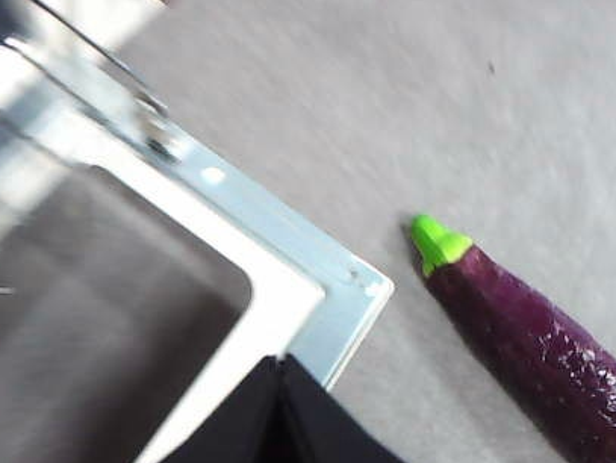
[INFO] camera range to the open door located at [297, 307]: 26.3 centimeters
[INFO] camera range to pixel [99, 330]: 28.1 centimeters
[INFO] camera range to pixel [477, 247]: 32.5 centimeters
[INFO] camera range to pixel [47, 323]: 27.6 centimeters
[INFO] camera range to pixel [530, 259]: 36.5 centimeters
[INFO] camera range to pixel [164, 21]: 35.2 centimeters
